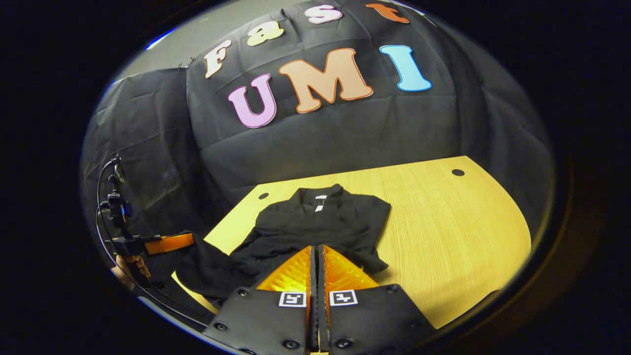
- For this image, determine the depth of the spot at pixel (251, 205). Use meters.
- Roughly 0.728 metres from the viewpoint.
- Distance of the spot at pixel (300, 220) from the lens (meters)?
- The depth is 0.507 metres.
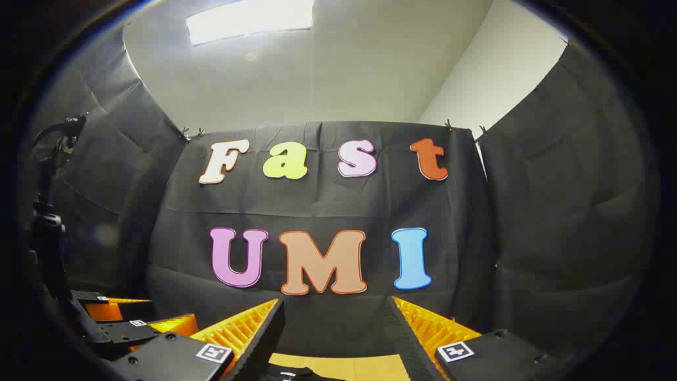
- For this image, determine the depth of the spot at pixel (292, 59). Use meters.
- Roughly 1.786 metres from the viewpoint.
- Distance of the spot at pixel (214, 161) from the lens (meters)?
- The depth is 1.058 metres.
